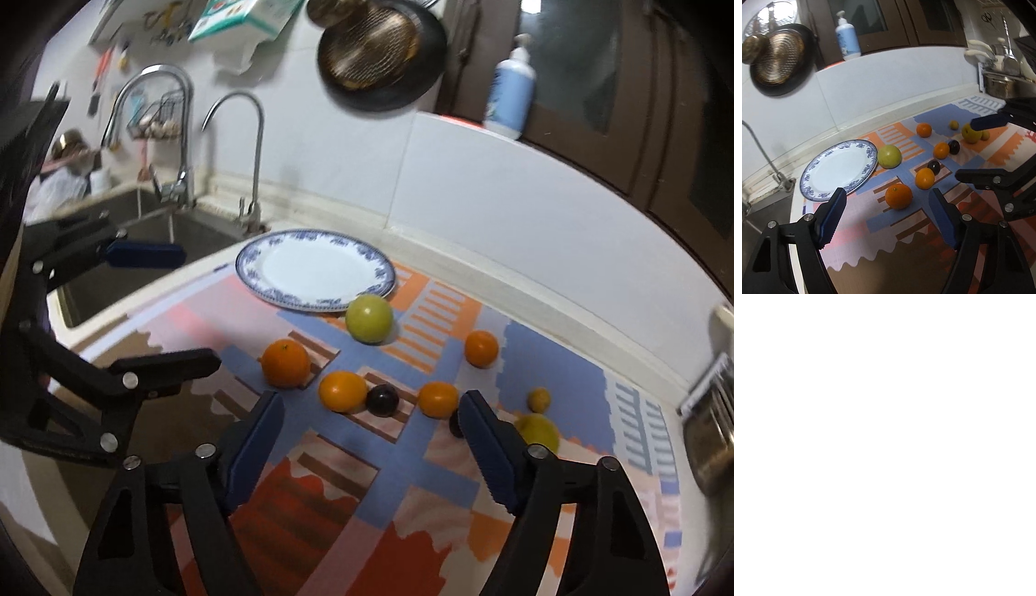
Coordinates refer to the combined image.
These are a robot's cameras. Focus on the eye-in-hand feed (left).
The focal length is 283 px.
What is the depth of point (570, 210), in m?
0.31
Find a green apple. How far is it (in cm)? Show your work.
Position in the image: (370, 319)
Edge pixels: (363, 294), (377, 345)
Size in pixels = sqrt((377 - 363)^2 + (345 - 294)^2) = 53 px
Physical size ≈ 5.3 cm
Distance from the camera = focal length * physical size / size in pixels = 283 * 5.3 / 53 = 28.3 cm
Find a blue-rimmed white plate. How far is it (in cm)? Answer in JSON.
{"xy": [317, 271], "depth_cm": 37.8}
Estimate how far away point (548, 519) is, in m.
0.04
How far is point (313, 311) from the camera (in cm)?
31.2
